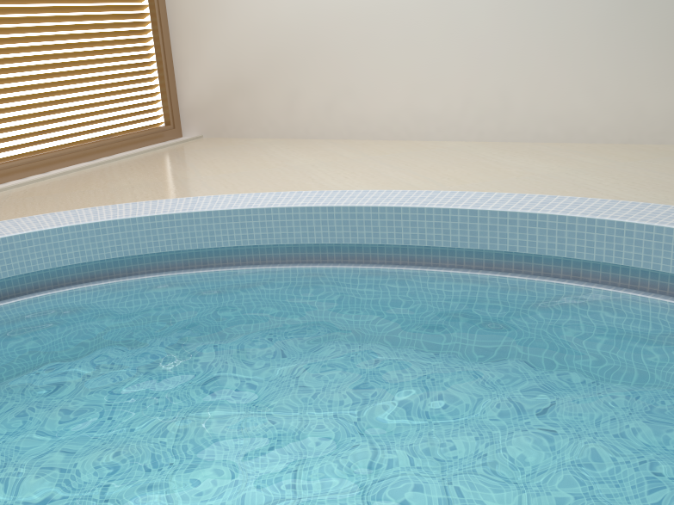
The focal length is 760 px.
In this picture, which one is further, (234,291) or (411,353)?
(234,291)

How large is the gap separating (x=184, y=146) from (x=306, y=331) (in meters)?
3.89

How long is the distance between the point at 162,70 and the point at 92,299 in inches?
148

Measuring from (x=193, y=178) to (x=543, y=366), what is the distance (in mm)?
3183

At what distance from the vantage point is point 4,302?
3.78m

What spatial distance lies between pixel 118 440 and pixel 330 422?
68 cm

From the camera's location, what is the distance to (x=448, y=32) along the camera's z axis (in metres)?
5.89

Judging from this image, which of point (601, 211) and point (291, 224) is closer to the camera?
point (601, 211)

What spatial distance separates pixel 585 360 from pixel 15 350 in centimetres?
230

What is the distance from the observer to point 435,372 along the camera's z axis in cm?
275

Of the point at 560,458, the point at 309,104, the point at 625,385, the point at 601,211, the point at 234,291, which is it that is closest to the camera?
the point at 560,458

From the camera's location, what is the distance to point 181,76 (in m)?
7.08

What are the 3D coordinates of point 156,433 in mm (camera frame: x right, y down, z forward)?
(-585, 586, 2462)

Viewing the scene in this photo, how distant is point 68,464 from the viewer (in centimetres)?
231

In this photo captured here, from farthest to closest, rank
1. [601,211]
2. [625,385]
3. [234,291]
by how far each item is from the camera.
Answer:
[234,291] > [601,211] > [625,385]

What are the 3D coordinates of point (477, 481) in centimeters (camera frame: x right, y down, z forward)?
(39, 64, 209)

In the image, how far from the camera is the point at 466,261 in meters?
3.87

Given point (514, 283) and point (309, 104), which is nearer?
point (514, 283)

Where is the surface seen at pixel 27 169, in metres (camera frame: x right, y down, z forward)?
(-2.27, -0.61, 5.68)

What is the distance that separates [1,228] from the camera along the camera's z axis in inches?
152

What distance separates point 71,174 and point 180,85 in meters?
1.79

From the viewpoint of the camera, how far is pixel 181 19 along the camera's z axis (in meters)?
6.91

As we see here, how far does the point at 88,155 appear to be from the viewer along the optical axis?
621cm
